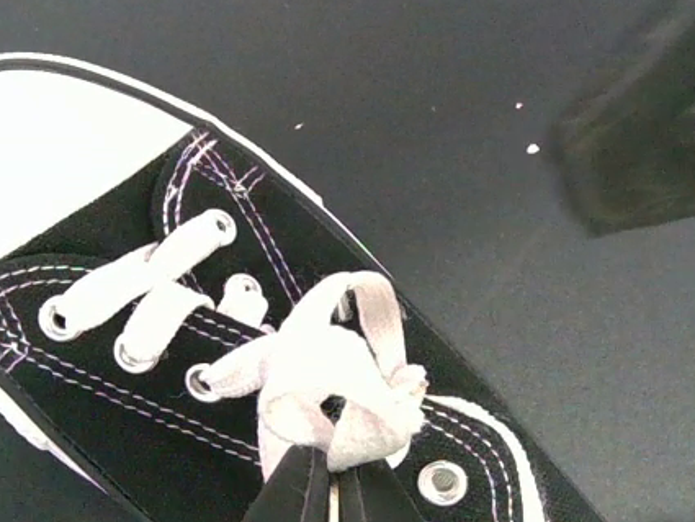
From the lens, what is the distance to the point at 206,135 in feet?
0.536

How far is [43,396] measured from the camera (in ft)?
0.437

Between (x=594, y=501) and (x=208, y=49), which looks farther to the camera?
(x=208, y=49)

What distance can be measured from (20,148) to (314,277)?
75 mm

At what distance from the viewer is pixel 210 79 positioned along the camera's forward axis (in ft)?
0.675

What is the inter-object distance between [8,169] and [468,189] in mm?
133

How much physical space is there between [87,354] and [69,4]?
132 millimetres

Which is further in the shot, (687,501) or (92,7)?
(92,7)

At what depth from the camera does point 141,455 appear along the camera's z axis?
13.3 cm

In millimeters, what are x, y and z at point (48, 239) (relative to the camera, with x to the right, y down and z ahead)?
(-65, -5, 137)

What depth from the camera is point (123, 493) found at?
13.3cm

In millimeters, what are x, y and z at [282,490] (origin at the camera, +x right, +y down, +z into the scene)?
(-8, 27, 74)

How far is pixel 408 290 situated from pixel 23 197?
0.348 feet

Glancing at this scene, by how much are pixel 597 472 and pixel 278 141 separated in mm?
135

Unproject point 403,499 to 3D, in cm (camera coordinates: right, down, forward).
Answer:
(0.6, 2.7, 7.3)

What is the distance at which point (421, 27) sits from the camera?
9.05 inches

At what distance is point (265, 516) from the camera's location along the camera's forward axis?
6.8 centimetres

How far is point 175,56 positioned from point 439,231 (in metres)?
0.102

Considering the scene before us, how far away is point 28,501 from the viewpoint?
15.2 cm

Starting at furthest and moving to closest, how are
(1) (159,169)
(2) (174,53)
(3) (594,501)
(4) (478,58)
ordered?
1. (4) (478,58)
2. (2) (174,53)
3. (3) (594,501)
4. (1) (159,169)

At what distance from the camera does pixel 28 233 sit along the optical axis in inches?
5.38

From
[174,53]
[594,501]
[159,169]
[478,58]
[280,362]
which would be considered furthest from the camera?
[478,58]

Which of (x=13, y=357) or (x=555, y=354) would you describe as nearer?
(x=13, y=357)
